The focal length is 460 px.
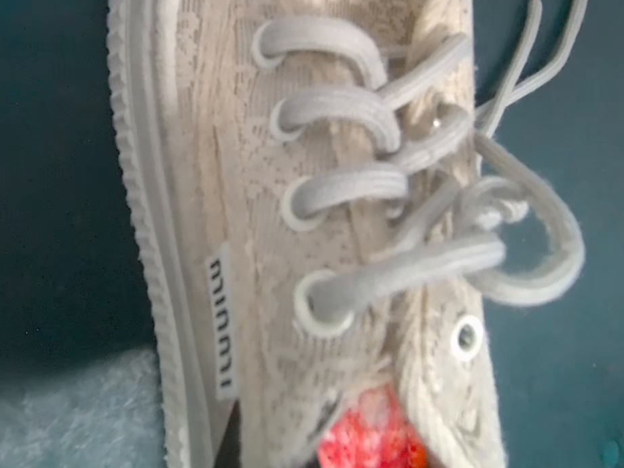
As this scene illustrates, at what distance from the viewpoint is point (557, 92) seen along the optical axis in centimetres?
19.7

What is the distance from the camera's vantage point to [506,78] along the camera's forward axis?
0.183m

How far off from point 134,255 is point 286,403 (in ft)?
0.252

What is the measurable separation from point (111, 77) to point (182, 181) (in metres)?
0.044

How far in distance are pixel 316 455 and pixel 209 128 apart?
0.196 ft

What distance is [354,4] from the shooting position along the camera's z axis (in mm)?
102

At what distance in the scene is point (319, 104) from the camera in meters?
0.085

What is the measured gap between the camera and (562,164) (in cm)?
20.4

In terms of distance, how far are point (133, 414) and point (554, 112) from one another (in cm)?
19.3

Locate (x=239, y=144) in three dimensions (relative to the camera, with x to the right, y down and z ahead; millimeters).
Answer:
(-15, -17, 88)

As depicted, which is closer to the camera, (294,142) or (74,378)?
(294,142)

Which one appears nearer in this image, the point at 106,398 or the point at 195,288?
the point at 195,288

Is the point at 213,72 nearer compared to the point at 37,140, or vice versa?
the point at 213,72

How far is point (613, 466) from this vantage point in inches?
9.56

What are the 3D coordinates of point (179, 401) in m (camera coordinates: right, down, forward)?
(-0.031, 0.035, 0.106)

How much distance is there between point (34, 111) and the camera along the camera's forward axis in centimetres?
11.5

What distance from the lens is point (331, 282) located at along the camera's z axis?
78 mm

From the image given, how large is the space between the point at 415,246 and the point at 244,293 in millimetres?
31

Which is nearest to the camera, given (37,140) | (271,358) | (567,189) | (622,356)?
(271,358)

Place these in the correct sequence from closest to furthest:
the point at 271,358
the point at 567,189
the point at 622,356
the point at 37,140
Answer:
1. the point at 271,358
2. the point at 37,140
3. the point at 567,189
4. the point at 622,356

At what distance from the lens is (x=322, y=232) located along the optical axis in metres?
0.082

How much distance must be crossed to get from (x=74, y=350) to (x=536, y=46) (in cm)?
20.0

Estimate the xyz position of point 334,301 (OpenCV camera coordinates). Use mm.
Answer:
(3, 10, 77)
